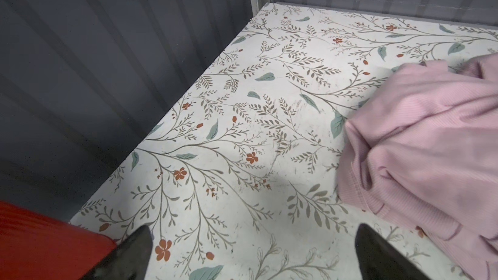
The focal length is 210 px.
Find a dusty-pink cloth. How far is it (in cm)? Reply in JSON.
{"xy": [441, 160], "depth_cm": 16.0}
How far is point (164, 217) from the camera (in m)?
0.23
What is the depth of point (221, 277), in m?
0.19
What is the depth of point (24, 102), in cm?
20.7
